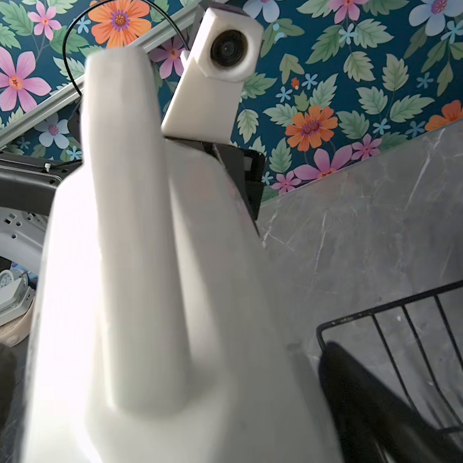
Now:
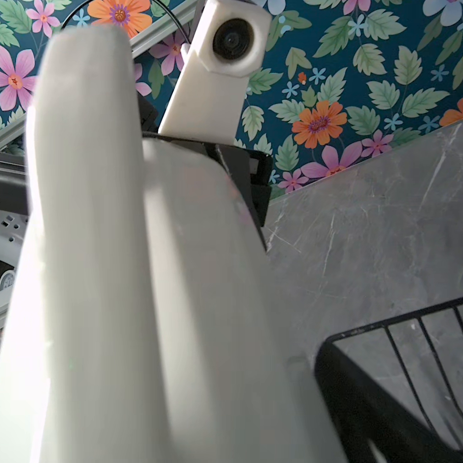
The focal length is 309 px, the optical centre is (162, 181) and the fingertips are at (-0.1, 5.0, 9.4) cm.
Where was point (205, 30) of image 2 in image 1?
[203, 40]
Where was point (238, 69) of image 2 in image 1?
[233, 75]
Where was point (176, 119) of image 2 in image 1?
[176, 121]
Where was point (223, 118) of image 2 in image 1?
[219, 120]
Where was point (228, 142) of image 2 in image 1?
[224, 142]
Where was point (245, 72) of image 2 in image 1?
[240, 78]
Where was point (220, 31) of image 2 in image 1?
[217, 41]
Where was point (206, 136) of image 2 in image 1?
[204, 136]
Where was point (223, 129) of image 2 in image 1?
[219, 131]
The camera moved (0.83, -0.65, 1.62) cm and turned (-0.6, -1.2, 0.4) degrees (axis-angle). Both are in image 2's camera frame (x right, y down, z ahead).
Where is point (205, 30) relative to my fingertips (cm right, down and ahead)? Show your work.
Same point in image 1: (203, 40)
Lens distortion: small
Corrected for the turn = (203, 40) rotated by (0.6, 1.2, -0.4) degrees = (209, 35)
Parallax in y = 35 - 30 = 5 px, too small to triangulate
Depth by eye ~ 16.4 cm
Right of the camera ~ 2.2 cm
Down from the camera ~ -7.5 cm
From the fingertips = (right, down, depth) - fingertips = (2.2, -7.5, 16.4) - (-0.1, 5.0, 9.4) = (2.3, -12.5, 7.0) cm
Between the fingers? no
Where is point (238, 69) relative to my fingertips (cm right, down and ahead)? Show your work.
Same point in image 1: (233, 75)
Lens distortion: small
Corrected for the turn = (233, 75) rotated by (0.6, 1.2, -0.4) degrees = (239, 70)
Parallax in x = 239 - 238 = 1 px, too small to triangulate
Depth by eye ~ 17.4 cm
Right of the camera ~ 4.2 cm
Down from the camera ~ -5.9 cm
From the fingertips = (right, down, depth) - fingertips = (4.2, -5.9, 17.4) - (-0.1, 5.0, 9.4) = (4.3, -10.9, 8.0) cm
Between the fingers? no
